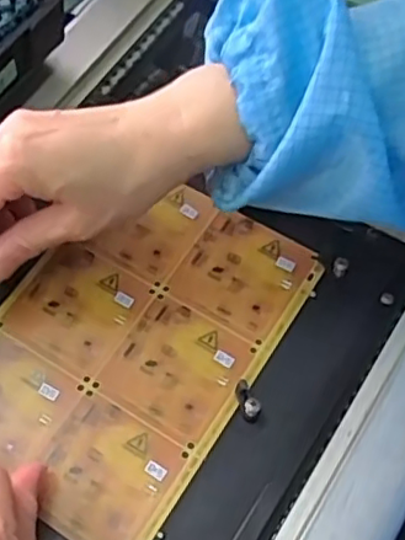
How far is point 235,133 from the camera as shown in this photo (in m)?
0.327

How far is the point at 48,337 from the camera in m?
0.384

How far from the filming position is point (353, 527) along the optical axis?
0.337 metres

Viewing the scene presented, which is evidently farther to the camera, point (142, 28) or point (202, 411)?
point (142, 28)

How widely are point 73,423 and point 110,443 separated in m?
0.023

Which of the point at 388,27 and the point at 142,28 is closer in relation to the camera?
the point at 388,27

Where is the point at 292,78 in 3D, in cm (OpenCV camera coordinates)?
(3.8, -8.2, 31.7)

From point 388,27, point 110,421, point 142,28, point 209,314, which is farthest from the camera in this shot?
point 142,28

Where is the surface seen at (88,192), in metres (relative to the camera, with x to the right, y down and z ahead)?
(-0.054, -0.036, 0.326)

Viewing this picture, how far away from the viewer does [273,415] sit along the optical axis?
376mm

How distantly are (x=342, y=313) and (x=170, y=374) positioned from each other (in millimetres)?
107

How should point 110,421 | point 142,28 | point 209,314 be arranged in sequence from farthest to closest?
point 142,28 → point 209,314 → point 110,421

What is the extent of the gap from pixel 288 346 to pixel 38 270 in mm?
149

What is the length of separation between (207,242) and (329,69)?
142 millimetres

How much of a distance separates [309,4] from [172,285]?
0.539 feet

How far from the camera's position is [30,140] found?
319mm

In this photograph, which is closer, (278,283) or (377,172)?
(377,172)

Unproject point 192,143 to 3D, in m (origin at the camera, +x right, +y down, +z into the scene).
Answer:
(-0.005, -0.057, 0.326)

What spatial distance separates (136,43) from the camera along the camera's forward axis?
0.507 m

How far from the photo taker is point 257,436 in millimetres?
370

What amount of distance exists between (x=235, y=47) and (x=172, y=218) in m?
0.128

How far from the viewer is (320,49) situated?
1.041 ft

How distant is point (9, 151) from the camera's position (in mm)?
316
